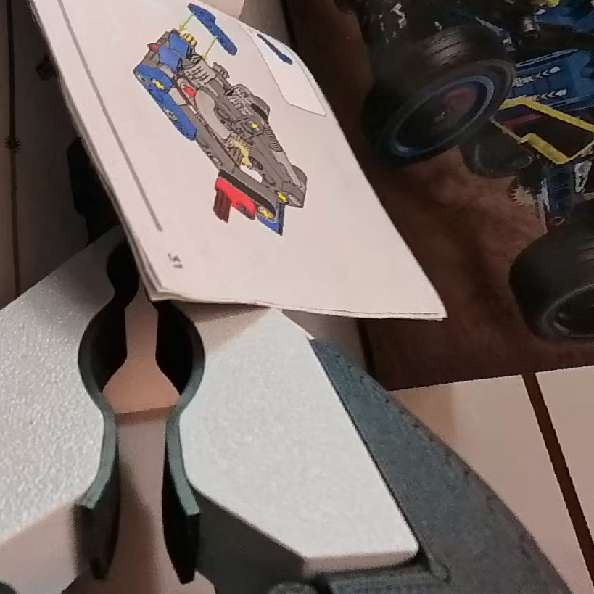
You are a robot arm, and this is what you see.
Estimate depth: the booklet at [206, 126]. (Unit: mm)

131 millimeters.

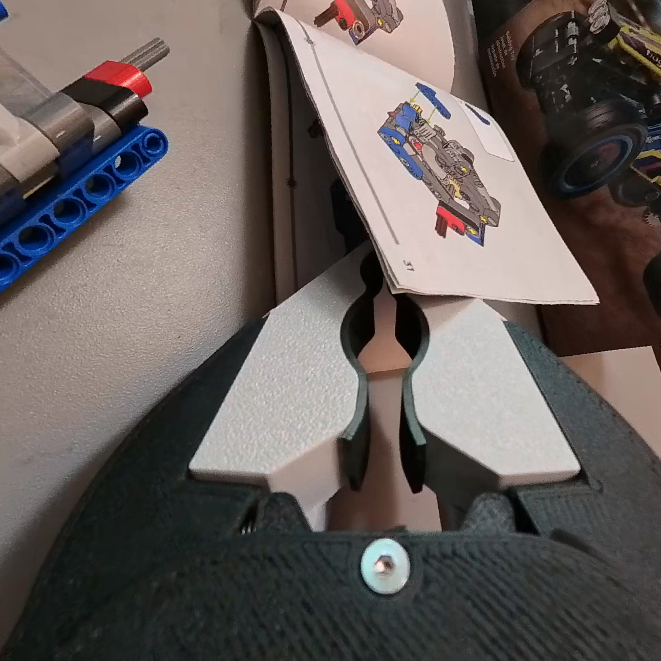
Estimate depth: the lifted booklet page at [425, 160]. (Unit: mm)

126 millimeters.

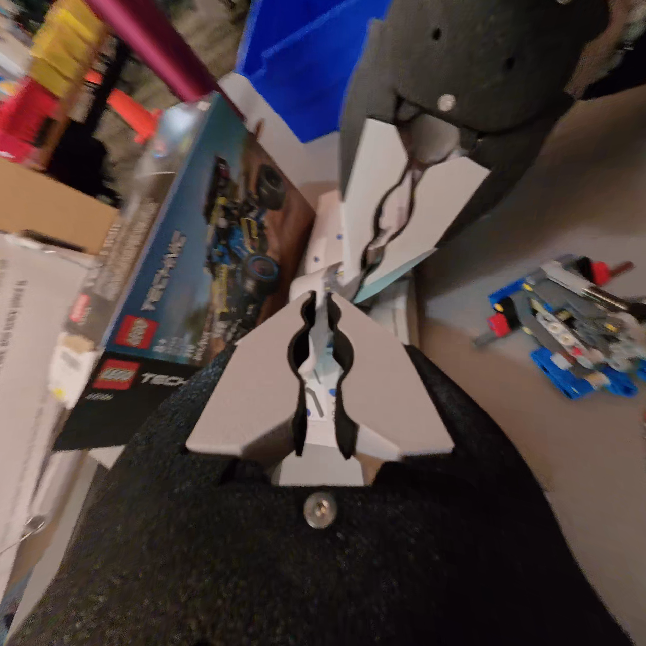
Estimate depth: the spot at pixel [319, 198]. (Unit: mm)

315 millimeters.

